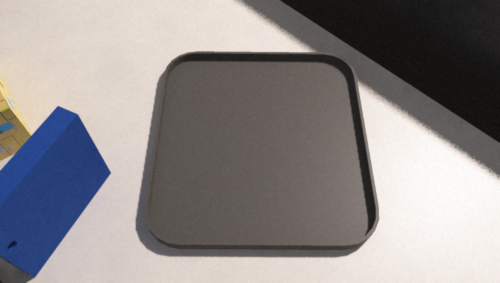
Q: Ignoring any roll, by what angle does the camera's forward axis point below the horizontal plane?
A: Around 58°
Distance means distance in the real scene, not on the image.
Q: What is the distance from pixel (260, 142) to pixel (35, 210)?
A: Around 10 in
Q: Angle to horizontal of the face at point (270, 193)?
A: Around 0°
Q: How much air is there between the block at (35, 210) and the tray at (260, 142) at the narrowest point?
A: Around 2 in
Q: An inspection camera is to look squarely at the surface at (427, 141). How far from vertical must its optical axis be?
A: Around 0°
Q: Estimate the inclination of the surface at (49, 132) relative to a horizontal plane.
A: Around 0°
